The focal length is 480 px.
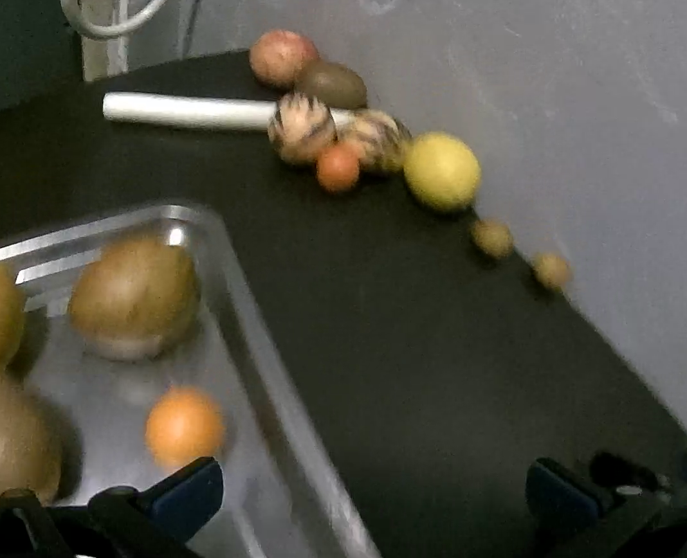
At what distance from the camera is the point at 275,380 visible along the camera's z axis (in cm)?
21.5

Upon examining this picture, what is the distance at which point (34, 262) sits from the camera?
0.240 meters

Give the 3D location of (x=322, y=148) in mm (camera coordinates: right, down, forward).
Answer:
(-15, -91, 325)

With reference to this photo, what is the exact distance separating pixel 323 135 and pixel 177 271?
16.2 cm

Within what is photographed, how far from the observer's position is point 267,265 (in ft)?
0.919

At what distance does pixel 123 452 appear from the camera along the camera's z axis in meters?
0.190

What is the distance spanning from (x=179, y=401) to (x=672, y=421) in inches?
12.15

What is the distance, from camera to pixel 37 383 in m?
0.200

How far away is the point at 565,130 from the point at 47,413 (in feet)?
1.117

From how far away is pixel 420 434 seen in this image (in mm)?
226

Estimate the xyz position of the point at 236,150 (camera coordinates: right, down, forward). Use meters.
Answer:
(-0.082, -0.100, 0.352)

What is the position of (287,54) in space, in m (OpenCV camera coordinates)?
(-0.053, -0.206, 0.401)

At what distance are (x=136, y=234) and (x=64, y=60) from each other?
2.899ft

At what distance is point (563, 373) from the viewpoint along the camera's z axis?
10.67 inches

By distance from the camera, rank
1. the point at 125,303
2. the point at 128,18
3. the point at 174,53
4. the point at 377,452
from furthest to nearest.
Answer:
the point at 174,53 > the point at 128,18 > the point at 377,452 > the point at 125,303

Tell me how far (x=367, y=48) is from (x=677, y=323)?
329 mm

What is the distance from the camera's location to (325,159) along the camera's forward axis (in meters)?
0.320

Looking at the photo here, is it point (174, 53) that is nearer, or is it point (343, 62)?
point (343, 62)

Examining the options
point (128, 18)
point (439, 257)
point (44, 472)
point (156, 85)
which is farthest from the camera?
point (128, 18)

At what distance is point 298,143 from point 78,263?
162 millimetres

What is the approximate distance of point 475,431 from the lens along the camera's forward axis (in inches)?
9.16

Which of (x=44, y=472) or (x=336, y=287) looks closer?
(x=44, y=472)

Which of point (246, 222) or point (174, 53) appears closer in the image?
point (246, 222)
